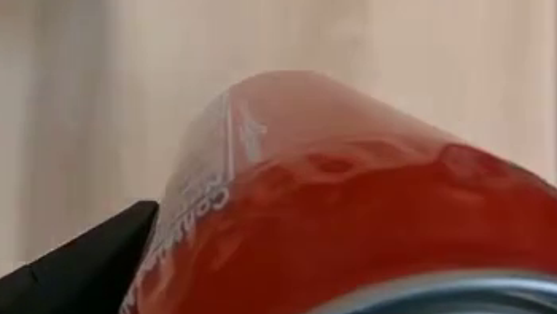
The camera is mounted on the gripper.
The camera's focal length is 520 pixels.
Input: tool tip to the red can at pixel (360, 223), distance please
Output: 2.2 inches
